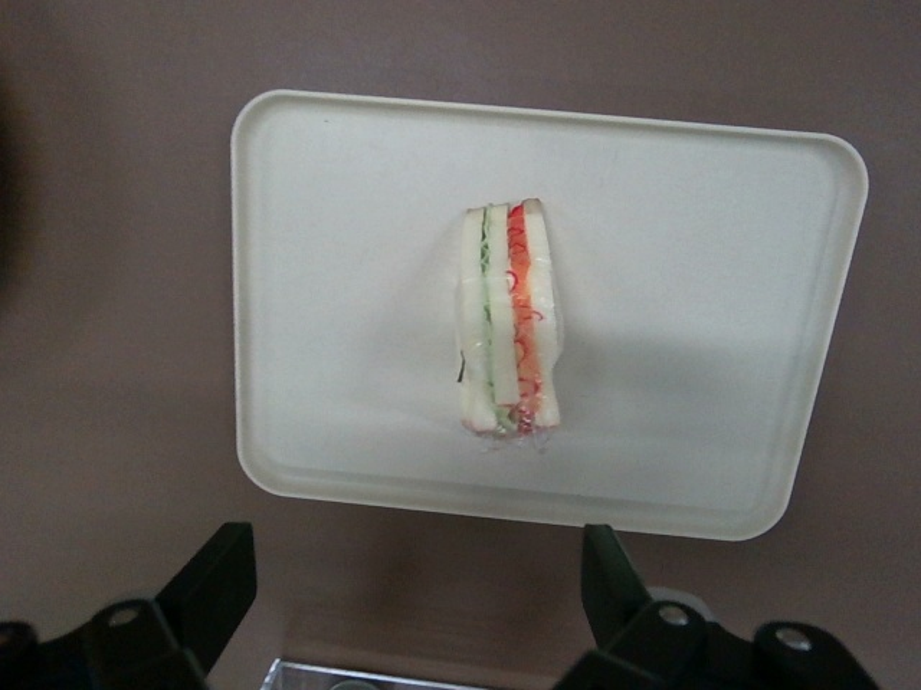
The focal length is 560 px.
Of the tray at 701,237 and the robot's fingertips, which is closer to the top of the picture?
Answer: the tray at 701,237
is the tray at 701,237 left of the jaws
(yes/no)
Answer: no
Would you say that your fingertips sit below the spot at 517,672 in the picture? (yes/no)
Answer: no
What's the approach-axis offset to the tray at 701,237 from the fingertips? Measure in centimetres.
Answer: 19.4 centimetres
